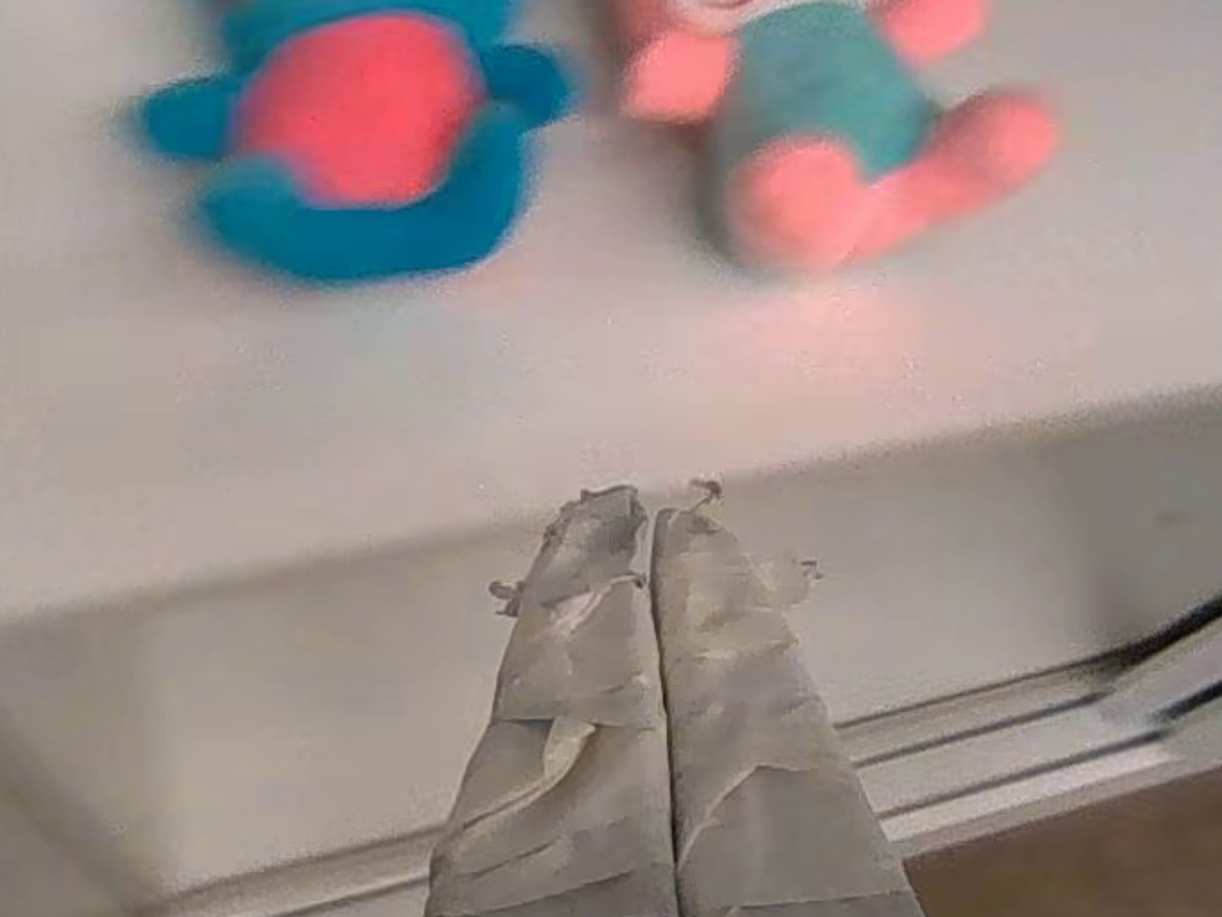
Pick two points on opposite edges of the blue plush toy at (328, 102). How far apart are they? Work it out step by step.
Actual size ≈ 17.1 cm
Endpoints: (139, 102), (566, 102)
Size in the image = 566 − 139 = 427 px
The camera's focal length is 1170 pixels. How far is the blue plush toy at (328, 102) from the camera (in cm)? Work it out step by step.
Distance = focal length × actual size ÷ size in the image = 1170 × 17.1 ÷ 427 = 46.9 cm
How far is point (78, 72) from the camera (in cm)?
47.0
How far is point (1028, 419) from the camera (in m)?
0.450
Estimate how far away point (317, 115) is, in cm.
44.6
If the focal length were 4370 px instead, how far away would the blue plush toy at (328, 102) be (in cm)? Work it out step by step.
Distance = focal length × actual size ÷ size in the image = 4370 × 17.1 ÷ 427 = 175.0 cm
